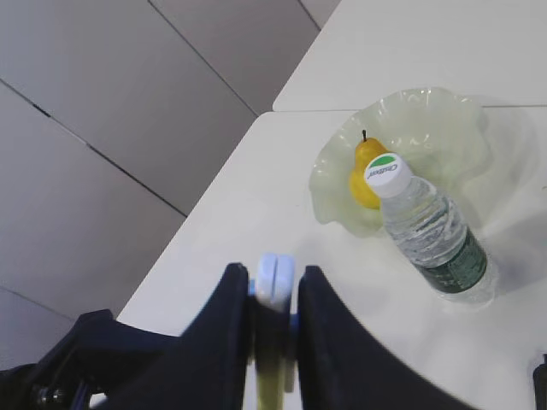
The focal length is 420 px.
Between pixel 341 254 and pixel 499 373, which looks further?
pixel 341 254

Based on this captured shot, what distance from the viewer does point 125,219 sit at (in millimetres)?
1211

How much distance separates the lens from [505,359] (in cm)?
35.4

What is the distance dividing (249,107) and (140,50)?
418 millimetres

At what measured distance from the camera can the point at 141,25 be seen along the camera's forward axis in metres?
1.161

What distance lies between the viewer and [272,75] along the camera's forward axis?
1503 millimetres

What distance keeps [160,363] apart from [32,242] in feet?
3.805

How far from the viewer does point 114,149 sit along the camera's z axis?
45.53 inches

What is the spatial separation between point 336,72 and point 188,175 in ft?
2.203

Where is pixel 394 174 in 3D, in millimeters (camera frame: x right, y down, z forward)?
(88, -10, 310)

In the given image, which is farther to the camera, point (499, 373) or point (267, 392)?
point (499, 373)

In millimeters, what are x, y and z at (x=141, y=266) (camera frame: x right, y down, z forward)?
(-404, 235, 1274)

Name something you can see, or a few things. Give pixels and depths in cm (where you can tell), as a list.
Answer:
- plate [444, 129]: 52.7 cm
- pear [363, 193]

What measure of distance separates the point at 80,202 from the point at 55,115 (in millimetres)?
229

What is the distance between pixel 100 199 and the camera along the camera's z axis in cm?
115.2

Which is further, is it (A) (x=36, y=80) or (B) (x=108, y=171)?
(B) (x=108, y=171)

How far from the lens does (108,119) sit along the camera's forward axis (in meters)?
1.131

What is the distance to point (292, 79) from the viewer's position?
3.011ft
